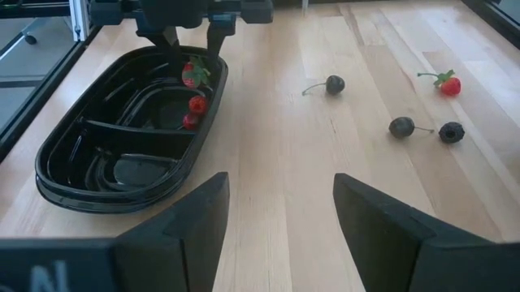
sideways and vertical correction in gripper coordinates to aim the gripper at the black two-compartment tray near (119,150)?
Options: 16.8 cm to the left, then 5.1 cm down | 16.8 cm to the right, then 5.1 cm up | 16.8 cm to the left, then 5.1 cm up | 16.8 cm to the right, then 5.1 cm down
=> 16.8 cm to the left, then 5.1 cm down
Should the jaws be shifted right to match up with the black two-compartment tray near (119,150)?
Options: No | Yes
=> No
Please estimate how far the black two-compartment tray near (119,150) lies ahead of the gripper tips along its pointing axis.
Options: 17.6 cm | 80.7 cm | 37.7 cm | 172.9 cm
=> 17.6 cm
